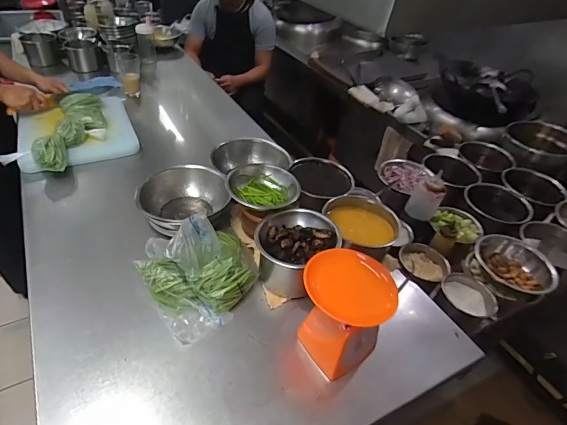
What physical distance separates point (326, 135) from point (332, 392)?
6.030ft

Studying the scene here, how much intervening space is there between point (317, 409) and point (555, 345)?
1134 millimetres

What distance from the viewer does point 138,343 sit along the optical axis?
2.197ft

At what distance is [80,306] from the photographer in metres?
0.707

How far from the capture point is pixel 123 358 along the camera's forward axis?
64.4cm

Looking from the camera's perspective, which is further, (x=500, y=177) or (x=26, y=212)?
(x=500, y=177)

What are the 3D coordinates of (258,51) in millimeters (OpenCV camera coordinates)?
(-151, -949, 2147)

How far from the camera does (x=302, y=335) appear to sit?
0.715 meters

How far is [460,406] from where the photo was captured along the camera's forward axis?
1.504m

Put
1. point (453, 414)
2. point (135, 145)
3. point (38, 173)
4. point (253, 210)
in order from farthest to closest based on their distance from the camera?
point (453, 414), point (135, 145), point (38, 173), point (253, 210)

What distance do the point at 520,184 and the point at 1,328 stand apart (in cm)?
201.9

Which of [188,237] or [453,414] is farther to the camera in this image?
[453,414]

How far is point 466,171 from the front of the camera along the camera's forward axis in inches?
48.61

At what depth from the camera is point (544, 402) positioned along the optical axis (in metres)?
1.491

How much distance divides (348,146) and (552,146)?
88.5 centimetres

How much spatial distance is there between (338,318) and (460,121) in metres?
1.405

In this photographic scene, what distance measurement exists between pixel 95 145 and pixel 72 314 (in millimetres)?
582

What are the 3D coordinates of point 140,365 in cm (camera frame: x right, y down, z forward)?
(-25.9, 27.5, 63.9)

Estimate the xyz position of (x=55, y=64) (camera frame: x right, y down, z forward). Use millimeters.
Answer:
(-1047, -681, 1588)

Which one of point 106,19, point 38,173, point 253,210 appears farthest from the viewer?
point 106,19

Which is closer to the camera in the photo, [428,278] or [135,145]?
[428,278]

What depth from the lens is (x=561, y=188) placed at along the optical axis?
116.4 centimetres

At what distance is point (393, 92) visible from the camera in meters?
1.838
